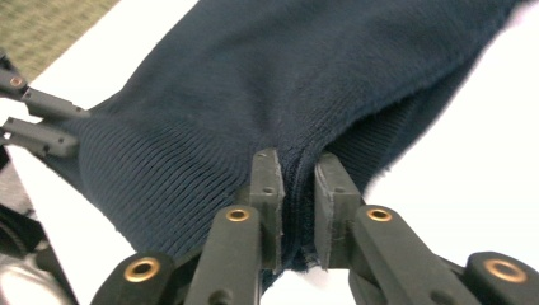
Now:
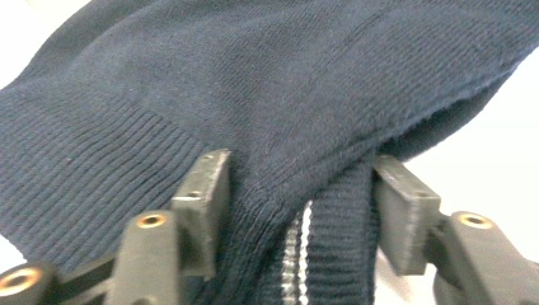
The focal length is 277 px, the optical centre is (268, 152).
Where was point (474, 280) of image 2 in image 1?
on the gripper
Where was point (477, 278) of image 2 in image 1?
on the gripper
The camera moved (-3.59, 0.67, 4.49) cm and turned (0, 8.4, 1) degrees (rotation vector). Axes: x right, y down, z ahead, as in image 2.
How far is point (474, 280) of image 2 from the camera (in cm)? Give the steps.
Same point in image 1: it moves with the camera, so can't triangulate
Estimated depth: about 5.0 cm
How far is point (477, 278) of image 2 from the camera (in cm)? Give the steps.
Same point in image 1: it moves with the camera, so can't triangulate
Estimated depth: about 4.9 cm
